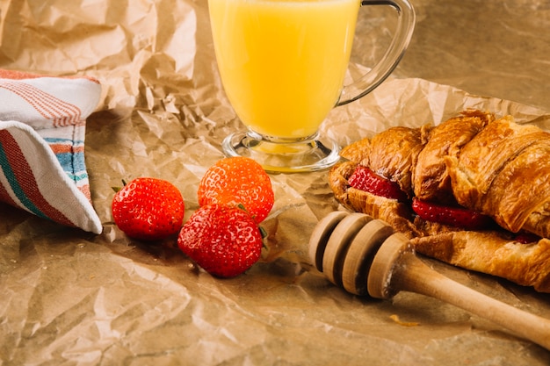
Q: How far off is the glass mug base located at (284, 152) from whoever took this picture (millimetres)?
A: 555 millimetres
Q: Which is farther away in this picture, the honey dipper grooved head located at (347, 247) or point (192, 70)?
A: Point (192, 70)
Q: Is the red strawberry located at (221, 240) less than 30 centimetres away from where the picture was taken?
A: No
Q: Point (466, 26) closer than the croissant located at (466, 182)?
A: No
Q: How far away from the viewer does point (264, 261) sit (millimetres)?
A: 444 millimetres
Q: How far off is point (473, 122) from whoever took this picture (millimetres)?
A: 467 millimetres
